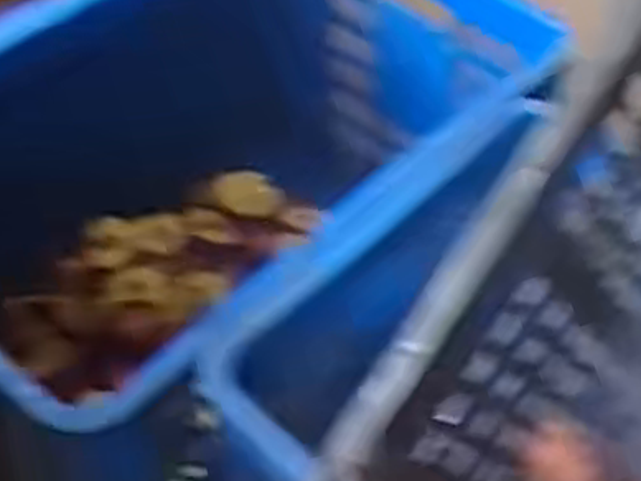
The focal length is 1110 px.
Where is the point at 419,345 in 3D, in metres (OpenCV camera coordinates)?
(0.048, 0.051, 0.539)

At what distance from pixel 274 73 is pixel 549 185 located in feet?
1.772

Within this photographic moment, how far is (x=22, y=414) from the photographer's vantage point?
641 millimetres

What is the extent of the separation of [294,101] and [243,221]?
127 mm

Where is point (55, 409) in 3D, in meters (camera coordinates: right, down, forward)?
(-0.150, 0.096, 0.648)

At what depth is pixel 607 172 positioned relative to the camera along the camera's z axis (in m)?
0.596

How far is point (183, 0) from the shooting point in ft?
3.194

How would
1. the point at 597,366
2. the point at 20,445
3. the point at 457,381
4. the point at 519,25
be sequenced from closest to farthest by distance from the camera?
the point at 457,381
the point at 20,445
the point at 597,366
the point at 519,25

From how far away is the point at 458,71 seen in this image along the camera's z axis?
102.0cm

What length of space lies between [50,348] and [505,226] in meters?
0.540

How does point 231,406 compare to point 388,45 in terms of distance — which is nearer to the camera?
point 231,406

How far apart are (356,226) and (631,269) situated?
0.609 feet

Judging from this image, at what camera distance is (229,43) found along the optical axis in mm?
1028

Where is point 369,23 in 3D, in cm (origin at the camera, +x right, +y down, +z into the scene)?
(4.6, -20.2, 102.7)

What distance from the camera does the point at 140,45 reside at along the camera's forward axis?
1019 millimetres

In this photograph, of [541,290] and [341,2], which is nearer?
[541,290]

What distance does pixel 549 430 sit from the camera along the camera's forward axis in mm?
710

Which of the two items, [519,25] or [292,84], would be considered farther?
[292,84]

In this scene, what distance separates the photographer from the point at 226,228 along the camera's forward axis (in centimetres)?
106.6

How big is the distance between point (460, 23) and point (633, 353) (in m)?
0.365

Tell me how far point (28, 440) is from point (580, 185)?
0.343 m

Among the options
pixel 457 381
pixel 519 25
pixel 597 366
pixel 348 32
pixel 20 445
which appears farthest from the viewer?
pixel 348 32

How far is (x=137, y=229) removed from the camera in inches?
40.70
